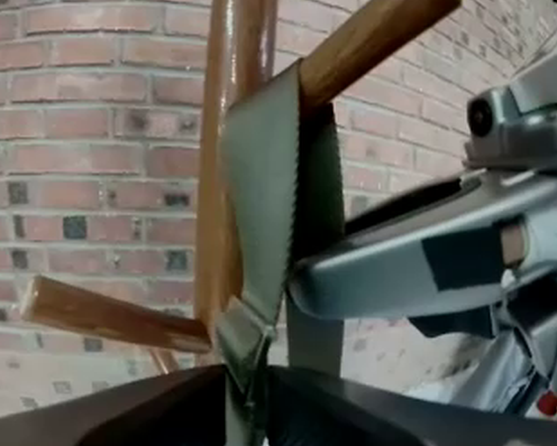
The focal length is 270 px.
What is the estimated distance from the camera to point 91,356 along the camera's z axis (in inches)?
17.04

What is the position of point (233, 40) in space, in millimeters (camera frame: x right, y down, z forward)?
(-20, -87, 114)

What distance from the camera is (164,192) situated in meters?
0.425

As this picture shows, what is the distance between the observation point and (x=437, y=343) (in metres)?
0.794

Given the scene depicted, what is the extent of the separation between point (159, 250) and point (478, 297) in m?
0.457

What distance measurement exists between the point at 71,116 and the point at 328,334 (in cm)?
47.2

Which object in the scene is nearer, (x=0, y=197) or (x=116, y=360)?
(x=0, y=197)

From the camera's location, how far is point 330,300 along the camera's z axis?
9.7 centimetres

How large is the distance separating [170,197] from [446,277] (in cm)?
42.6

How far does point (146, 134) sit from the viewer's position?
1.296 feet

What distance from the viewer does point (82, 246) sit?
0.392 metres

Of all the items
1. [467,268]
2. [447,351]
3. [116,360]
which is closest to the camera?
[467,268]

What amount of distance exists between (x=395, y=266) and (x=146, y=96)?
1.450 ft

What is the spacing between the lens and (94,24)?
32.3 cm

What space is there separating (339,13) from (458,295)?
0.577 meters

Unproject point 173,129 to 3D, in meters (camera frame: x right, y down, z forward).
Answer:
(-0.167, -0.155, 0.408)

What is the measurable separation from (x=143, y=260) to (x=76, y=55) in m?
0.365

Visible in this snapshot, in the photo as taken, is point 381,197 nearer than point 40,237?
No

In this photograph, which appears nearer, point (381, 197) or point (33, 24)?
point (33, 24)

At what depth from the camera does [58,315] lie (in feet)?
0.241

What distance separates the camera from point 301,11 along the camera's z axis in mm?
433

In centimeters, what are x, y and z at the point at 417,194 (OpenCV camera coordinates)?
(7.5, -1.6, 14.0)

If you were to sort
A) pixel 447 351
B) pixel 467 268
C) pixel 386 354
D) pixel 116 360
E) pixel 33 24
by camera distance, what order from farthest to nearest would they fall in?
pixel 447 351 → pixel 386 354 → pixel 116 360 → pixel 33 24 → pixel 467 268
